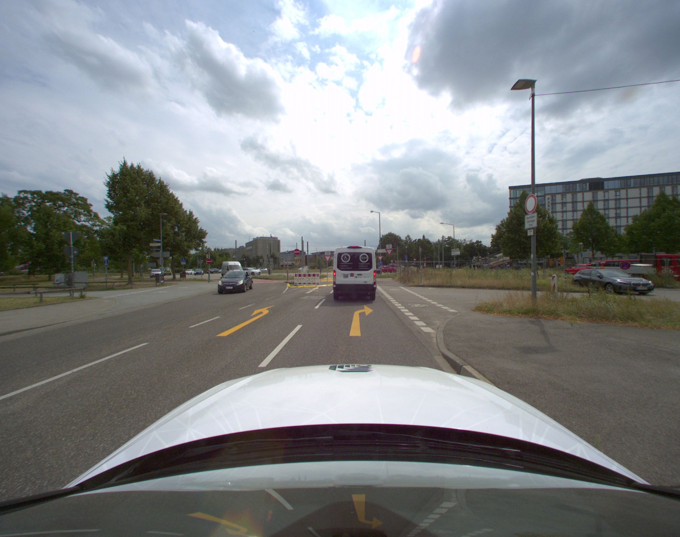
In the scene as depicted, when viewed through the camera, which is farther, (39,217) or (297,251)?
(39,217)

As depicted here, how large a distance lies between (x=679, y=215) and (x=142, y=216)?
235ft

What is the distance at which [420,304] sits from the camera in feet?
35.7

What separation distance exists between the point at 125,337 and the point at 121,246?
79.6 ft

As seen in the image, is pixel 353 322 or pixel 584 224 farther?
pixel 584 224

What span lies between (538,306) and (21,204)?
59495mm

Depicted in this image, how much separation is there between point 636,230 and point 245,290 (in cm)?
6098

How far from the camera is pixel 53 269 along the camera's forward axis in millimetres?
33732

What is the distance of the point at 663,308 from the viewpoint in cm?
667

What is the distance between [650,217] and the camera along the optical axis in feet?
136

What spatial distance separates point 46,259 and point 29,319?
3494 cm

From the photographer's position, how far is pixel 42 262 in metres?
32.4

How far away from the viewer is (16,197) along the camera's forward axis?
36279 mm

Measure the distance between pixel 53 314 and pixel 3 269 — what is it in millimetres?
40099

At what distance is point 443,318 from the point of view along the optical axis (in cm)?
765

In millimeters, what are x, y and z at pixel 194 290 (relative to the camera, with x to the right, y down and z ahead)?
(-11059, 1670, 20184)

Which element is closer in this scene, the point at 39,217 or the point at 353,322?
the point at 353,322

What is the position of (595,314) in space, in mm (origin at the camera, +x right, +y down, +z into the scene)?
(6688, 1175, 6615)

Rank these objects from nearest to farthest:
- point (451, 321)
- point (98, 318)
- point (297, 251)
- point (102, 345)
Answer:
point (102, 345) → point (451, 321) → point (98, 318) → point (297, 251)

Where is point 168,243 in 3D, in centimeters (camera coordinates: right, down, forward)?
(-2203, -319, 3428)

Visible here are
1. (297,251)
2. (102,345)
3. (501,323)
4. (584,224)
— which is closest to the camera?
(102,345)

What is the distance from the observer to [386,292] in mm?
15921

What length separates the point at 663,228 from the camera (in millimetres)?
39384
